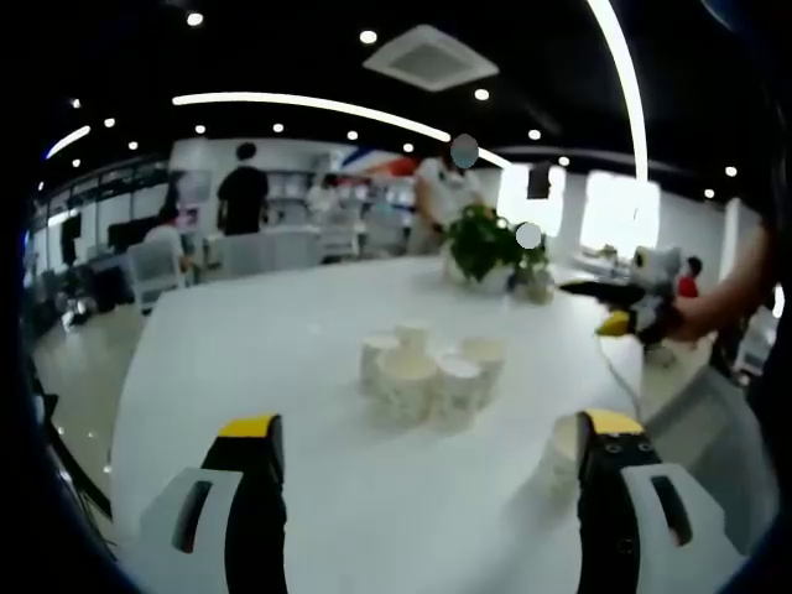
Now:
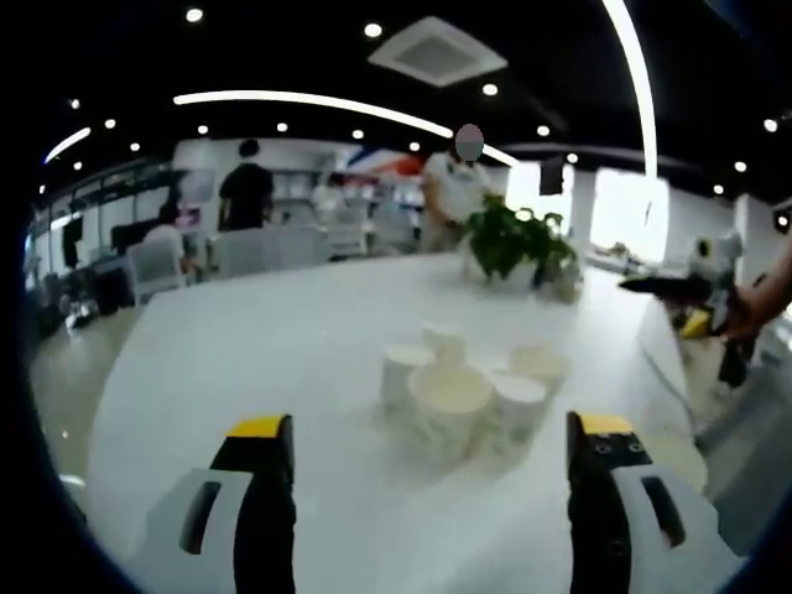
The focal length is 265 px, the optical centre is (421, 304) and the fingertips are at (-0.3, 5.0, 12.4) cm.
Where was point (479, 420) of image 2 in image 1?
[428, 390]
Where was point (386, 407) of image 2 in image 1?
[364, 382]
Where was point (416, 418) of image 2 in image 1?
[383, 387]
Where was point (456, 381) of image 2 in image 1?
[415, 362]
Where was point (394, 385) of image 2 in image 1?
[369, 364]
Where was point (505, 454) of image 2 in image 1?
[447, 416]
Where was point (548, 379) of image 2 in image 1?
[490, 362]
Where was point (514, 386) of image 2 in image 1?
[455, 365]
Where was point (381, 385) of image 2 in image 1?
[360, 366]
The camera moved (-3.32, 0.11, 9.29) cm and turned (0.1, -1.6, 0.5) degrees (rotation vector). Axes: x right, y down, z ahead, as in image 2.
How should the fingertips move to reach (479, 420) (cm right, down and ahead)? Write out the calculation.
Same point in image 1: (428, 390)
Lens distortion: too large to triangulate
Depth ≈ 20.8 cm
Right of the camera ≈ 5.0 cm
Down from the camera ≈ 10.0 cm
From the fingertips = (right, down, depth) − fingertips = (5.0, 10.0, 20.8) − (-0.3, 5.0, 12.4) = (5.3, 5.0, 8.4) cm
Would the fingertips close on that exact spot? no
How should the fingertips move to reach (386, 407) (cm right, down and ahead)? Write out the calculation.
Same point in image 1: (364, 382)
Lens distortion: too large to triangulate
Depth ≈ 28.2 cm
Right of the camera ≈ -4.0 cm
Down from the camera ≈ 11.7 cm
From the fingertips = (right, down, depth) − fingertips = (-4.0, 11.7, 28.2) − (-0.3, 5.0, 12.4) = (-3.7, 6.7, 15.8) cm
Would the fingertips close on that exact spot? no
